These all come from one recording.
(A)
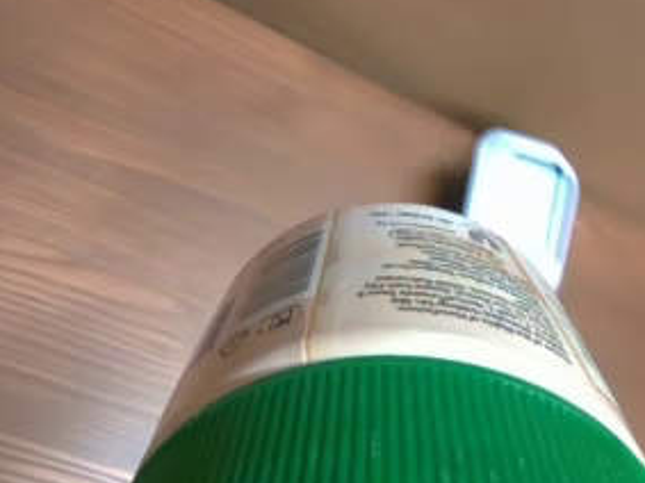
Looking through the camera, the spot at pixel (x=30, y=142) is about 54 cm away.
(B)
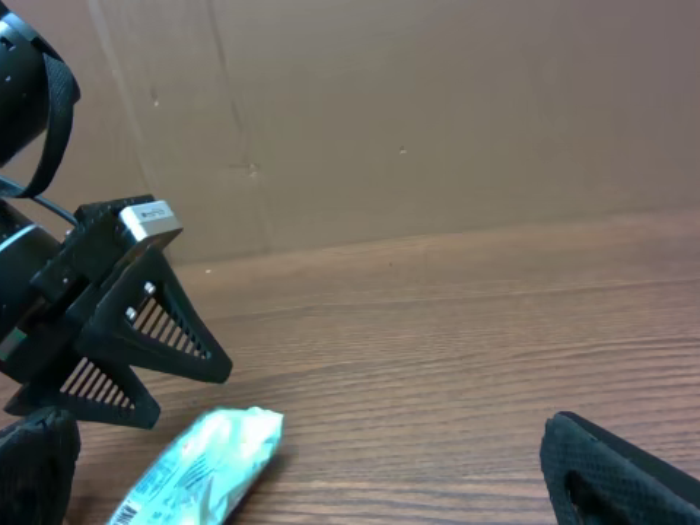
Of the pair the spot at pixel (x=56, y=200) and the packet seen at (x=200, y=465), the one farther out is the spot at pixel (x=56, y=200).
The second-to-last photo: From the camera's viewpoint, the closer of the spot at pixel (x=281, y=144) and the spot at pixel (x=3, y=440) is the spot at pixel (x=3, y=440).
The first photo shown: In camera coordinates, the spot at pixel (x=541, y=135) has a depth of 68 cm.
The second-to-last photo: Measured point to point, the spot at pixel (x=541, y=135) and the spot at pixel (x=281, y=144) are 24 cm apart.
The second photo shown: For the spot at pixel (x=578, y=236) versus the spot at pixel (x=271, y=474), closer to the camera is the spot at pixel (x=271, y=474).
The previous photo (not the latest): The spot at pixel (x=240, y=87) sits 62 cm from the camera.
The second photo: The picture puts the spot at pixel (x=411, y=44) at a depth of 53 cm.
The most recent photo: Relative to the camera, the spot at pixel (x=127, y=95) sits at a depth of 57 cm.
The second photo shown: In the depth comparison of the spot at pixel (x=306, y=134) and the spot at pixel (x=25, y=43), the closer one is the spot at pixel (x=25, y=43).
